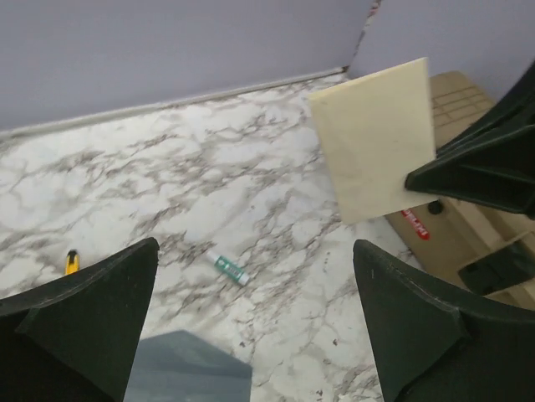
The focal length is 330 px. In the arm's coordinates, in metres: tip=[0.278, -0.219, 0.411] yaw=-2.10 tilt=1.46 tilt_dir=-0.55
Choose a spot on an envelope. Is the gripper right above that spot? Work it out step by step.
Envelope: pixel (372, 119)
Where the gripper would land: (199, 366)
Offset right in the image ≈ 0.073 m
Offset up in the image ≈ 0.097 m
Image right, in the arm's axes = (cos(yaw), sin(yaw)) = (cos(-2.10), sin(-2.10)) = (-0.505, -0.863)
Image up, in the arm's axes = (-sin(yaw), cos(yaw)) = (0.863, -0.505)
Move = offset right × image right + offset up × image up = 0.073 × (-0.505, -0.863) + 0.097 × (0.863, -0.505) = (0.047, -0.112) m
Target = tip + move = (0.278, -0.219) + (0.047, -0.112) = (0.325, -0.331) m
Length of the move = √(0.047² + (-0.112)²) = 0.121 m
Lined up (within 0.02 m)? 0.121 ≥ 0.02, so no
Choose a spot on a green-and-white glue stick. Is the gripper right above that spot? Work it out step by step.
Green-and-white glue stick: pixel (221, 263)
Where the gripper would land: (199, 366)
Offset right in the image ≈ 0.019 m
Offset up in the image ≈ 0.154 m
Image right, in the arm's axes = (cos(yaw), sin(yaw)) = (cos(-2.10), sin(-2.10)) = (-0.505, -0.863)
Image up, in the arm's axes = (-sin(yaw), cos(yaw)) = (0.863, -0.505)
Move = offset right × image right + offset up × image up = 0.019 × (-0.505, -0.863) + 0.154 × (0.863, -0.505) = (0.123, -0.094) m
Target = tip + move = (0.278, -0.219) + (0.123, -0.094) = (0.401, -0.313) m
Length of the move = √(0.123² + (-0.094)²) = 0.155 m
Lined up (within 0.02 m)? 0.155 ≥ 0.02, so no
